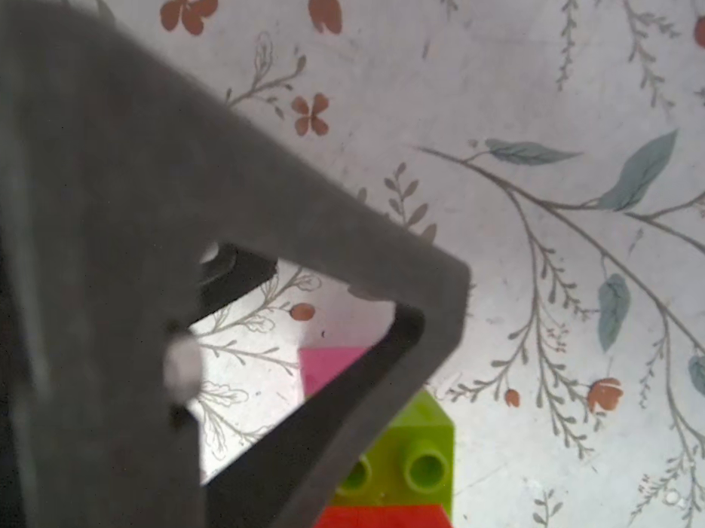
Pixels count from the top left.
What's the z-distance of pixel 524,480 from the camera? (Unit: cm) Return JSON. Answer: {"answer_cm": 18.1}
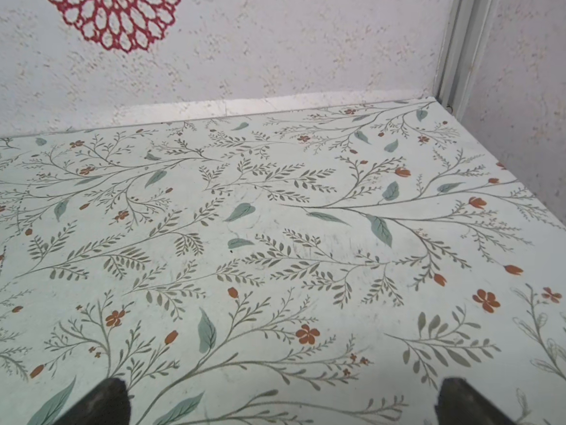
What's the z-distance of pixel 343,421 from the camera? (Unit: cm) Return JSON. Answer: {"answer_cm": 19.5}
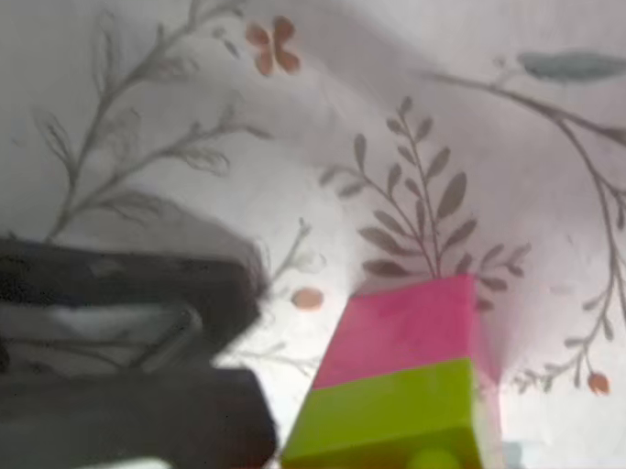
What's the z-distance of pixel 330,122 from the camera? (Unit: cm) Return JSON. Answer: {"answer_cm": 14.2}
